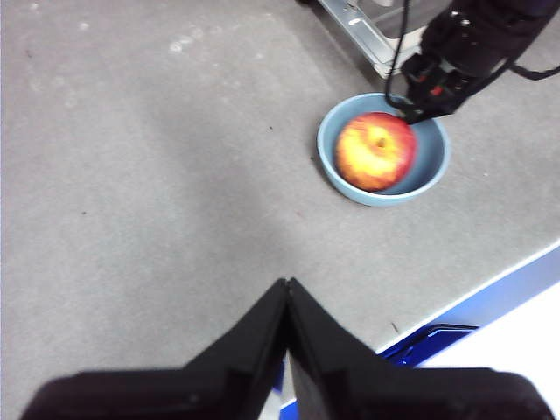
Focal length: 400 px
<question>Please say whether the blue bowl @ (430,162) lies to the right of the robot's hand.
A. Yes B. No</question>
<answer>A</answer>
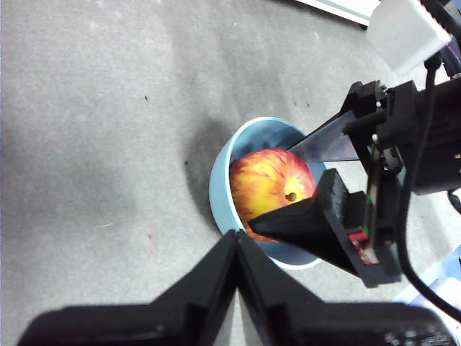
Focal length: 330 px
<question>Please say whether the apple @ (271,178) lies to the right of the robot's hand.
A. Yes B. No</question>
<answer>A</answer>
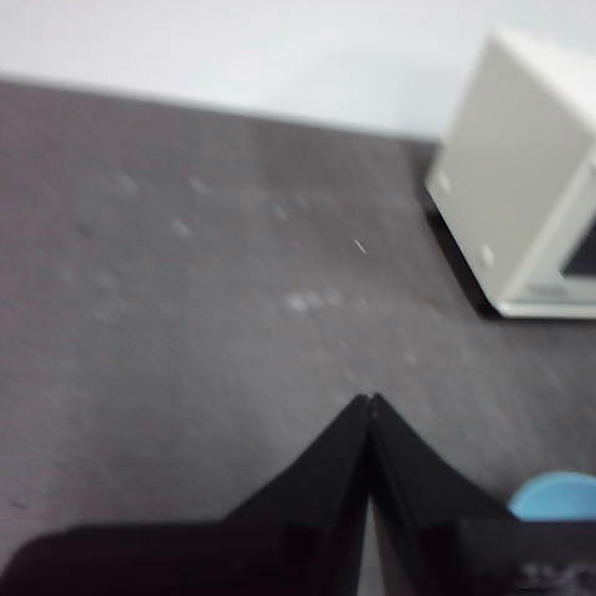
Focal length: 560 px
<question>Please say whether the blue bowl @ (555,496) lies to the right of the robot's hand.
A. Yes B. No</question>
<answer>A</answer>
